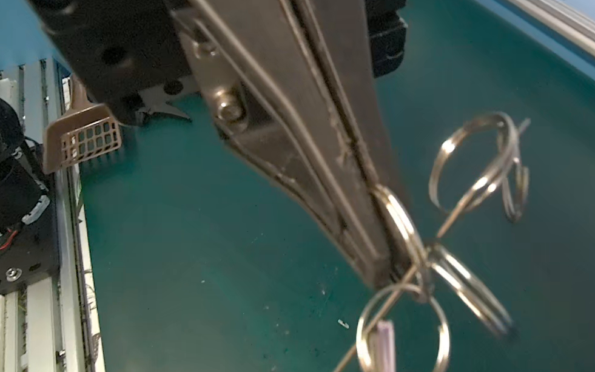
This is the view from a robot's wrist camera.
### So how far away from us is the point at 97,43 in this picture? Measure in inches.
About 4.3 in.

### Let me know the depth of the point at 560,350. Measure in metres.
It's 0.341 m away.

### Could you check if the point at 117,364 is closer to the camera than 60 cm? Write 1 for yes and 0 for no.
1

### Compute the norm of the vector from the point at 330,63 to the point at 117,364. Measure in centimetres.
About 40.7 cm apart.

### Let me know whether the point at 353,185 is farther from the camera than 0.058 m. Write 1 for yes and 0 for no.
1

